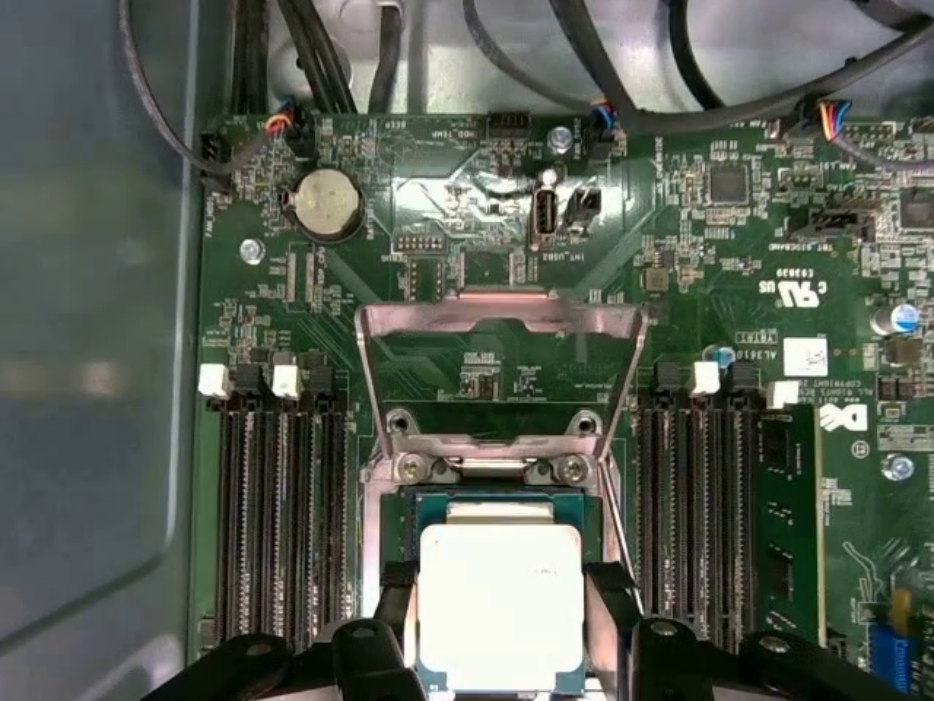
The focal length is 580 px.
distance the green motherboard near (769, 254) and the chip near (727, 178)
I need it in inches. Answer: Close to 1.0 in.
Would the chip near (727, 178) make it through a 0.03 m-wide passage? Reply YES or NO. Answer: YES
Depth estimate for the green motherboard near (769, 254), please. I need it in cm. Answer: Estimated at 17.5 cm.
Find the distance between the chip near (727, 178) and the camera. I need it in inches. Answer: Maybe 6.9 in.
